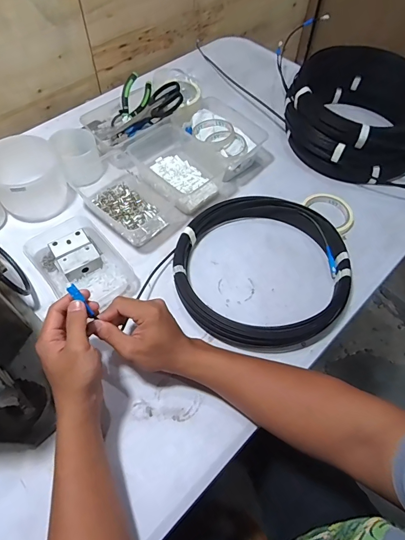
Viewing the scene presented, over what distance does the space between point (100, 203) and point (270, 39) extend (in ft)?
3.796

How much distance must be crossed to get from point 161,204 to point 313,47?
1252mm

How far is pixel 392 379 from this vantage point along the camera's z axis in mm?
1201

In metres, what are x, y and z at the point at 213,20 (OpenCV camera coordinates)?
(0.034, -0.781, 1.103)

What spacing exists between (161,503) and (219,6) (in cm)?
128.9

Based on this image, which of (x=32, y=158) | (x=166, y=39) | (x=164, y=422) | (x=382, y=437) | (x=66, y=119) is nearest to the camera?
(x=382, y=437)

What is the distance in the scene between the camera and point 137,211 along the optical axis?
2.154 feet

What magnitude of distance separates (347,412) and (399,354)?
1024 mm

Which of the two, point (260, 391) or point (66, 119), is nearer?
point (260, 391)

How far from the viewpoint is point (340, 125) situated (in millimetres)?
637

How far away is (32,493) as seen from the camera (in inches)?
16.44

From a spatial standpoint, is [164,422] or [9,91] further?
[9,91]

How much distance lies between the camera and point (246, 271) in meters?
0.600

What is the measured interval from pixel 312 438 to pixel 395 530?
0.121m

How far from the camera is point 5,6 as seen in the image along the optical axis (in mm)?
716

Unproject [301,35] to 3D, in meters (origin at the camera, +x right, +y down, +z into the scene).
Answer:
(0.412, -0.978, 1.466)

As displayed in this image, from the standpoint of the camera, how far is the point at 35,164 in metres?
0.626

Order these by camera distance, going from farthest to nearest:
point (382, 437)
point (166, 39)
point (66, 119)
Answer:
point (166, 39), point (66, 119), point (382, 437)

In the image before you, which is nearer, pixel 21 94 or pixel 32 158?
pixel 32 158

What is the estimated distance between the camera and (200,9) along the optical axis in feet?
3.405

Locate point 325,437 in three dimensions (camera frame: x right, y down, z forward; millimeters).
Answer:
(138, 188, 392)

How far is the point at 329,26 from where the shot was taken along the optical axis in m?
1.362

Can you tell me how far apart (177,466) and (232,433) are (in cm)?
7.9
